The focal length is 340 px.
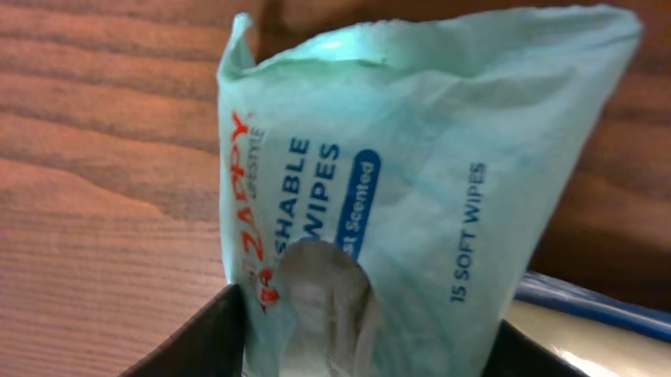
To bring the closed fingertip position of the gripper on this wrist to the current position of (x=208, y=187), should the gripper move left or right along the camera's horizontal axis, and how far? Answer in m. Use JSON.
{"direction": "left", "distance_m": 0.037}

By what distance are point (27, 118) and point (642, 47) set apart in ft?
0.56

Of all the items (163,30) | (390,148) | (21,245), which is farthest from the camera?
(21,245)

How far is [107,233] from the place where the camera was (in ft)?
0.36

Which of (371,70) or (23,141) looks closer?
(371,70)

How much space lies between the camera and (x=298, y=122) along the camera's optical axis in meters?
0.07

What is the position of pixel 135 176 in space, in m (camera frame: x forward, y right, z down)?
(0.104, -0.061, -0.003)

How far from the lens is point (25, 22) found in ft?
0.33

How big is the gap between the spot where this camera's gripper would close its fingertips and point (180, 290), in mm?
52

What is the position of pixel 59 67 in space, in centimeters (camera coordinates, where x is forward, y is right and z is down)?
(10.1, -8.2, -3.6)

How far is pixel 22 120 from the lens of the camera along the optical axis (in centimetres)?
10.7

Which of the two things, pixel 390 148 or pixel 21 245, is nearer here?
pixel 390 148

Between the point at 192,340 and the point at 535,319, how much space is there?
84 mm

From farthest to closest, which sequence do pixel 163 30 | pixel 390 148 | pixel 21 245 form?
1. pixel 21 245
2. pixel 163 30
3. pixel 390 148

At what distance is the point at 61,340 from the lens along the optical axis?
123 mm

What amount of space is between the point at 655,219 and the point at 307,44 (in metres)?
0.10

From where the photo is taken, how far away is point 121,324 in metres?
0.12

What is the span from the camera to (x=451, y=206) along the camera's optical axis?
0.221 feet

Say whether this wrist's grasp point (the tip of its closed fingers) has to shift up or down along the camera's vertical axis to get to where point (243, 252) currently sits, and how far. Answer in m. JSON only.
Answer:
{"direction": "up", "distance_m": 0.020}

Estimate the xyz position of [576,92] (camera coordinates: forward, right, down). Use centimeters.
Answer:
(7.3, 5.3, -2.0)

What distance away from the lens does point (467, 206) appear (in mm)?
67

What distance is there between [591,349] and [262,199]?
0.09 meters

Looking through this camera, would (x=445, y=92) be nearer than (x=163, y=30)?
Yes

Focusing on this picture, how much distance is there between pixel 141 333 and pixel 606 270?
14.4 cm

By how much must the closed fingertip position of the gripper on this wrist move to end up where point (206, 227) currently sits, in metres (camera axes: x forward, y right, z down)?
(0.009, -0.038, -0.022)

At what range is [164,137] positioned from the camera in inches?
3.95

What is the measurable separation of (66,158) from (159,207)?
0.04 metres
